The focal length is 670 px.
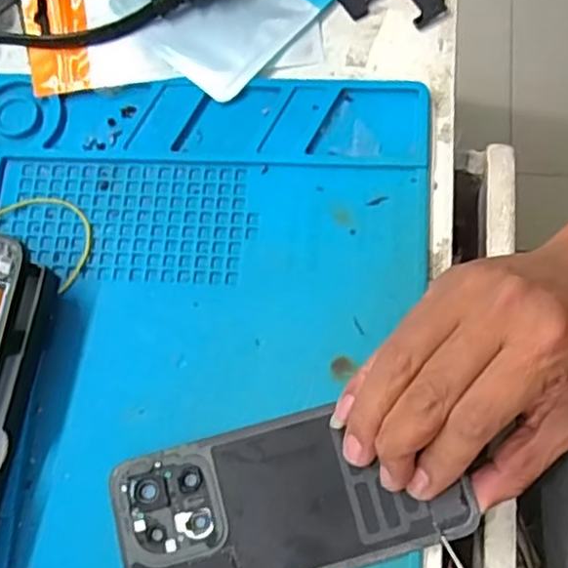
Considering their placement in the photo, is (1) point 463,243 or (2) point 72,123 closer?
(2) point 72,123

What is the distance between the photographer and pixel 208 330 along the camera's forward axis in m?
0.34

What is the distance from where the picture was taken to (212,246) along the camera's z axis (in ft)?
1.16

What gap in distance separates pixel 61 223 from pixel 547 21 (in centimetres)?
122.2

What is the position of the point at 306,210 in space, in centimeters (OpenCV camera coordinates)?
(1.3, -3.8, 35.3)

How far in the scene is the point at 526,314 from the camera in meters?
0.26

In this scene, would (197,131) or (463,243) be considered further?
(463,243)

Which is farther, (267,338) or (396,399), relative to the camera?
(267,338)

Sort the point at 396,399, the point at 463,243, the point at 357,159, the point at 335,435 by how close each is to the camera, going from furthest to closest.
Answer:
the point at 463,243 → the point at 357,159 → the point at 335,435 → the point at 396,399

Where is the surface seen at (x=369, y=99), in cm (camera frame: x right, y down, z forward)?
(4.7, -9.9, 36.8)

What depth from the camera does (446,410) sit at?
0.27 m

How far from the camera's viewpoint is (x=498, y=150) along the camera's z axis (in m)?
0.38

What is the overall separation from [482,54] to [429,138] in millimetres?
1068

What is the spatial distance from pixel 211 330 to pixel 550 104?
1.22m

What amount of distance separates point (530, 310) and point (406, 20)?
20.1 centimetres

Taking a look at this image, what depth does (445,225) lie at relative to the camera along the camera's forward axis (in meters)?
0.34

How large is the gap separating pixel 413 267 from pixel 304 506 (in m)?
0.13

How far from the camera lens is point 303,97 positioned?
372 mm

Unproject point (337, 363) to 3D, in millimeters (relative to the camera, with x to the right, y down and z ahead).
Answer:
(27, 39, 325)

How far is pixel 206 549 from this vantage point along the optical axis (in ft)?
0.98

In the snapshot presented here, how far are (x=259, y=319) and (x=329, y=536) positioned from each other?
4.32 inches

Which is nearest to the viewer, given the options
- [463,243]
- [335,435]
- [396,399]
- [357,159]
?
[396,399]

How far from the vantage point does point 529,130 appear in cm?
115.5
